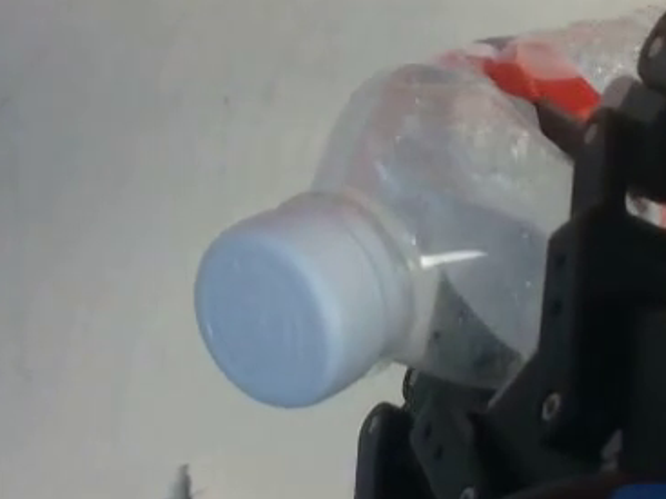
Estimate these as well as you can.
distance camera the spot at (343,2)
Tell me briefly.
About 16.7in.

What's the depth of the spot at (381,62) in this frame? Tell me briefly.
Around 17.4in.

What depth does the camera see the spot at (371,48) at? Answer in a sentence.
The depth is 17.2in.

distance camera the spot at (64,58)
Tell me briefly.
Estimated at 16.0in.

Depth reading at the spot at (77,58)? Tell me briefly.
Somewhere near 16.1in.

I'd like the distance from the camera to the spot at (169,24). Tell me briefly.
Maybe 16.1in.

